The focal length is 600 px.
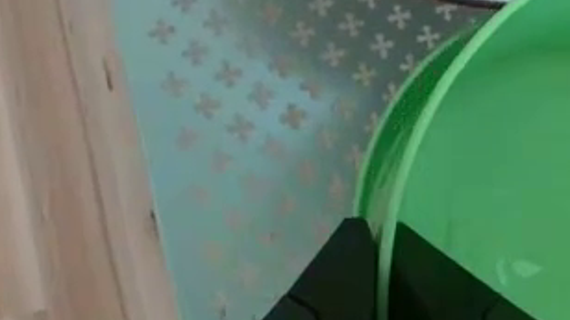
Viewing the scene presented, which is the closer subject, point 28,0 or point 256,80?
point 256,80

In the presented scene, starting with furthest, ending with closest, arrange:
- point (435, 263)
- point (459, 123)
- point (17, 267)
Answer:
point (17, 267)
point (459, 123)
point (435, 263)

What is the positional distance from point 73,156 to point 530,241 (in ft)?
0.761

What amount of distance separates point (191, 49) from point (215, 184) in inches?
1.58

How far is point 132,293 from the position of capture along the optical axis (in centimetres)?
30.1

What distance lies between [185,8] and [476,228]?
104 mm

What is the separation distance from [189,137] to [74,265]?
0.508 feet

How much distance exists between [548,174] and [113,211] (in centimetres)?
22.2

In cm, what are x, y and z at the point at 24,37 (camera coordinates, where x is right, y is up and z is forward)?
(-12.9, 6.1, 30.2)

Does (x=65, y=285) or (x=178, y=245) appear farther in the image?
(x=65, y=285)

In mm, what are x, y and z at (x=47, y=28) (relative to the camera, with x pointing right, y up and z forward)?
(-119, 66, 304)

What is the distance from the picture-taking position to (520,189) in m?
0.134

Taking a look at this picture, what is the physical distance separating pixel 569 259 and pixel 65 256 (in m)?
0.237

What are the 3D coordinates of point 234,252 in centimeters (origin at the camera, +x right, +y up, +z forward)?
(-1.4, -2.6, 17.4)

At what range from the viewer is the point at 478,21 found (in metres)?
0.191

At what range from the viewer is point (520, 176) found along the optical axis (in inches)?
5.26

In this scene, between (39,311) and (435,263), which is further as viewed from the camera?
(39,311)

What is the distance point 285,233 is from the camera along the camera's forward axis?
6.93 inches

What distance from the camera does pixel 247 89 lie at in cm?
17.8

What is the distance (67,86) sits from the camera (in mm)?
303

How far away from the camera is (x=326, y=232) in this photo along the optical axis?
0.178 metres

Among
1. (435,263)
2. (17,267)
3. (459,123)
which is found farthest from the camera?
(17,267)

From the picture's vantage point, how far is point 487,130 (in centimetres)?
13.1
